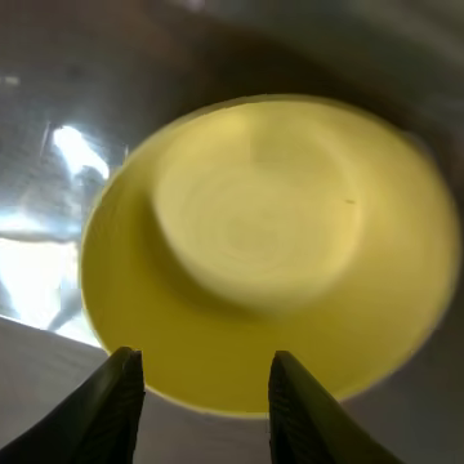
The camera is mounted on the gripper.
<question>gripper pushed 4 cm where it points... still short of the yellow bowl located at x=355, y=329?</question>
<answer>Yes.</answer>
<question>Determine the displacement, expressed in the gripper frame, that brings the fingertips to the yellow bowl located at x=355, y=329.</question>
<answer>6.2 cm right, 3.6 cm down, 6.7 cm forward.</answer>
